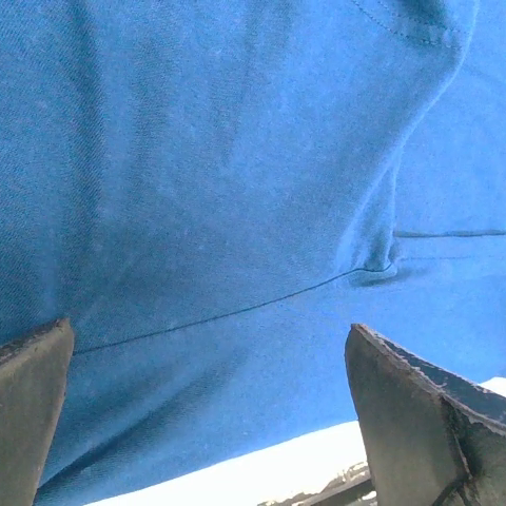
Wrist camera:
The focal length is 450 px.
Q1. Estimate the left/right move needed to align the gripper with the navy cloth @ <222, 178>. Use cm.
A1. 0.5 right

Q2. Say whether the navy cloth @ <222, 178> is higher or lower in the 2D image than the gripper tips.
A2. higher

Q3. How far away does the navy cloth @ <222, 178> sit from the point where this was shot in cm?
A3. 15.9

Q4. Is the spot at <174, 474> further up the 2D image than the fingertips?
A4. no

